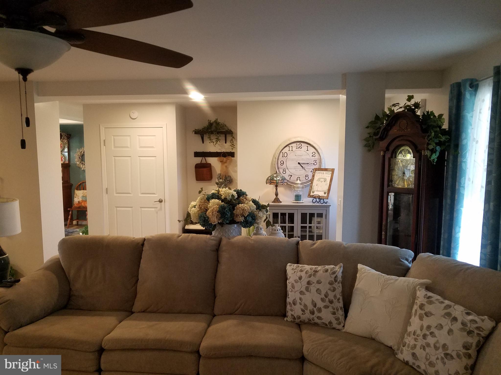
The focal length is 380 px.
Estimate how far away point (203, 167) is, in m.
5.954
